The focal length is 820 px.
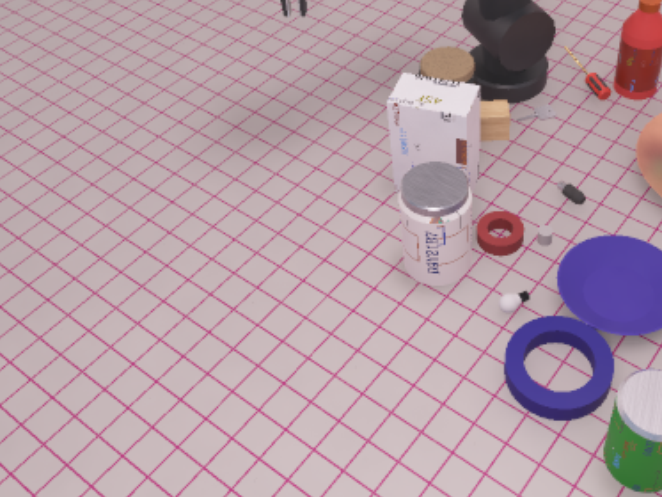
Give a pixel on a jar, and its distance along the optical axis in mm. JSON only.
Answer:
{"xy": [435, 222], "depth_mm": 884}

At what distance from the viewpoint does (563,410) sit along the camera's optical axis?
82.5 cm

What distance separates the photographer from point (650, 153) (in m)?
1.05

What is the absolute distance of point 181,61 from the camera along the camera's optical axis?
133.4cm

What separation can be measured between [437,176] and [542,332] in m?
0.21

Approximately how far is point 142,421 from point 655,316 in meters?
0.57

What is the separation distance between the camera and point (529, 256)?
3.231 ft

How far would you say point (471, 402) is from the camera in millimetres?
869

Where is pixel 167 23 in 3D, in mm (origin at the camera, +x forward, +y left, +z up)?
(1411, 273, 383)

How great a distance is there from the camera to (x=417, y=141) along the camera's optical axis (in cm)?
99.3

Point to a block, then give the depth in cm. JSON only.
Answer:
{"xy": [494, 121], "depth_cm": 109.9}

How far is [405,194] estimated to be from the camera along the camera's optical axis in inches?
35.09

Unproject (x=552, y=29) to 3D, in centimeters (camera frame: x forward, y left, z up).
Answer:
(110.7, -31.3, 30.9)

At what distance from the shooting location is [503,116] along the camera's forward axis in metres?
1.09
